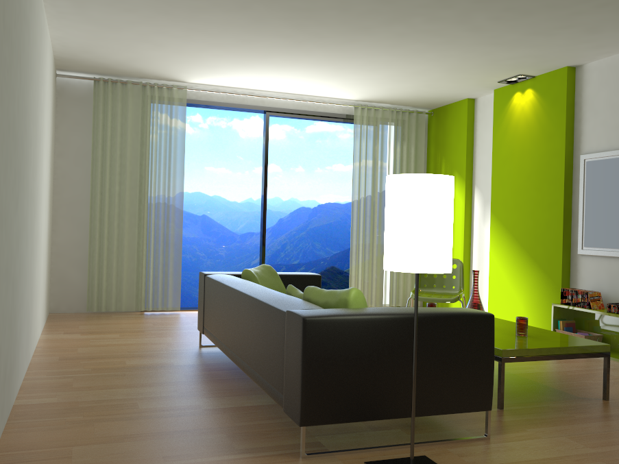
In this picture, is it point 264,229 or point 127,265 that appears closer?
point 127,265

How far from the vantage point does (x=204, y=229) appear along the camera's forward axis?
1338cm

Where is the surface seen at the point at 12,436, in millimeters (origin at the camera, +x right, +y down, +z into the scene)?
(-1388, 955, 2825)

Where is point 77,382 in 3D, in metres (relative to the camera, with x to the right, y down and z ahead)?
(-1.45, 0.95, 3.80)

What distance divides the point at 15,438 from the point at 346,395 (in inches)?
60.9

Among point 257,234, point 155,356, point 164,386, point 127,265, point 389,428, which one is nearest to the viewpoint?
point 389,428

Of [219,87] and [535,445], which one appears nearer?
[535,445]

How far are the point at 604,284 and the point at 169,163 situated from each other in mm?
4621

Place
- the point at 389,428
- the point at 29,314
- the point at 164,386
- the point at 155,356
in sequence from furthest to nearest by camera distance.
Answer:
1. the point at 155,356
2. the point at 29,314
3. the point at 164,386
4. the point at 389,428

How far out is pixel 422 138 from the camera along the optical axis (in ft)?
26.3

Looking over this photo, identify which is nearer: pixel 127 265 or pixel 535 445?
pixel 535 445

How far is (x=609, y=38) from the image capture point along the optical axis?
5.00m

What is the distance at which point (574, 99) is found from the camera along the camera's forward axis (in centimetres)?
589

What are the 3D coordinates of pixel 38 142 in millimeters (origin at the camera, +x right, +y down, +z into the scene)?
(-1977, -654, 4378)

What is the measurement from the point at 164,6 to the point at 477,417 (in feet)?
11.6

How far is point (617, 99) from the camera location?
543 cm

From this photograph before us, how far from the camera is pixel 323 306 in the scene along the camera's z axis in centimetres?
320

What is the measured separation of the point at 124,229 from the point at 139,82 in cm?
166

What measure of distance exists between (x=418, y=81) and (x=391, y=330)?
4413 millimetres

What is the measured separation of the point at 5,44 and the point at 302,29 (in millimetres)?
2841

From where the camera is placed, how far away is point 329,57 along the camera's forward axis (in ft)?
18.9

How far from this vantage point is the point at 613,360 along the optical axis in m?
5.04

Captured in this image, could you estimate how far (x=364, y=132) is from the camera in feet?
25.3
